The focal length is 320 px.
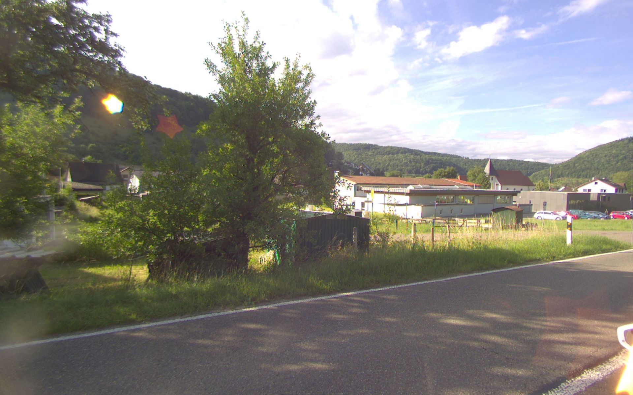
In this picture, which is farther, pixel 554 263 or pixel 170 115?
pixel 554 263

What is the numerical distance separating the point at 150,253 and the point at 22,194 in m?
4.28

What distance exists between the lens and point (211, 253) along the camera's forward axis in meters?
7.07

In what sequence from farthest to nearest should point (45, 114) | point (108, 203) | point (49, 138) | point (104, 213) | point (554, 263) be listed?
point (49, 138) > point (45, 114) > point (554, 263) > point (108, 203) > point (104, 213)

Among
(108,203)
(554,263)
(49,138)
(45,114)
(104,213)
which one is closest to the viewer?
(104,213)

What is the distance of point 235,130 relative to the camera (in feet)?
22.3

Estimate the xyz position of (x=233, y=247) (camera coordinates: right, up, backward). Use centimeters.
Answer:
(-166, -88, -633)

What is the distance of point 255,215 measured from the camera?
675 centimetres

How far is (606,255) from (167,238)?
37.7ft

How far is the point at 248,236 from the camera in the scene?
5802 millimetres

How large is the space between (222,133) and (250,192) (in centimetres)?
174

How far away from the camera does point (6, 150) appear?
355 inches

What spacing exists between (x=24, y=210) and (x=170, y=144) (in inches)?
134

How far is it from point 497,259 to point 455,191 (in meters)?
61.1

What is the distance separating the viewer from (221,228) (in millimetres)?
6798

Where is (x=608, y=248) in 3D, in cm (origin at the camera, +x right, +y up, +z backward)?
(937, -152, -1052)

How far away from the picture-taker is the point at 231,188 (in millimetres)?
6186

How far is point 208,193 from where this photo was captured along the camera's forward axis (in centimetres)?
544

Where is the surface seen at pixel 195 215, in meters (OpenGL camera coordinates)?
(-2.79, -0.34, -7.35)

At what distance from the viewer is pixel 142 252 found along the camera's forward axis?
7031mm

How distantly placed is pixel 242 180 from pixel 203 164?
93 centimetres

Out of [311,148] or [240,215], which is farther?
[311,148]

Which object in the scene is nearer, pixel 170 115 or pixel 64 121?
pixel 170 115
